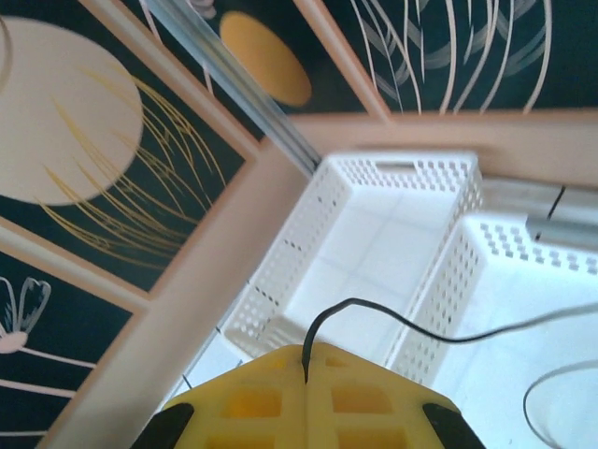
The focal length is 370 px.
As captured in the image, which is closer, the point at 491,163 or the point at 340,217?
the point at 491,163

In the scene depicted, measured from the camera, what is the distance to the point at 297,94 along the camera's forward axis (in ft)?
2.030

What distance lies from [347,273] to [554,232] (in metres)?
0.282

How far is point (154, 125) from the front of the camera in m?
0.610

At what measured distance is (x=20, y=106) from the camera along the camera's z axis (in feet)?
1.646

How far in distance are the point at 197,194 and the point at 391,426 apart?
66.1 cm

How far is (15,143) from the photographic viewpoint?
1.666 feet

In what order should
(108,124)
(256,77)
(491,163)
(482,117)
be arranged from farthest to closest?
(256,77)
(108,124)
(491,163)
(482,117)

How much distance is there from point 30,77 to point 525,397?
0.701m

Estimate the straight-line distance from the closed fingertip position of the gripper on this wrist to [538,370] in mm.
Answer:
347

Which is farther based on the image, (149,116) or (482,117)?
(149,116)

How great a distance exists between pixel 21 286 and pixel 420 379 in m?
0.573

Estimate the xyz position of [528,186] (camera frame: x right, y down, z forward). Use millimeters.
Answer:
(283, -52, 451)

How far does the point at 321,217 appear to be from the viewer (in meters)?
0.616

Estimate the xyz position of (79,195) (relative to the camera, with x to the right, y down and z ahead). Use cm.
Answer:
(-34.0, -5.0, 56.9)

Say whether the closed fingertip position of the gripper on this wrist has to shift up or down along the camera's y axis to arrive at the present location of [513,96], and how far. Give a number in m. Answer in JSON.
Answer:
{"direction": "up", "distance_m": 0.166}

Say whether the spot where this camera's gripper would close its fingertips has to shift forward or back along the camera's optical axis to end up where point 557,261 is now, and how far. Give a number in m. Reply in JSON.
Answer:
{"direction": "forward", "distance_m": 0.247}

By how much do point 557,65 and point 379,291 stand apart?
0.309 metres

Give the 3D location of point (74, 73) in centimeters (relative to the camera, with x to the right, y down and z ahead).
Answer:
(-32.5, -22.4, 52.9)

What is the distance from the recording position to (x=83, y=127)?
1.808 feet

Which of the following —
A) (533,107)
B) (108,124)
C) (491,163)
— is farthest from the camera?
(108,124)

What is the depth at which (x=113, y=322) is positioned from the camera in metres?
0.641

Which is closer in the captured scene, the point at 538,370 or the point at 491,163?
the point at 538,370

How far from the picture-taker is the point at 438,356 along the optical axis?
15.51 inches

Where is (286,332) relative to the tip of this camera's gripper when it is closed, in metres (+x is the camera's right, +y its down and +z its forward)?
(-0.021, 0.122, 0.464)

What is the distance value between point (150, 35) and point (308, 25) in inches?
10.94

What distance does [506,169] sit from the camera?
467 millimetres
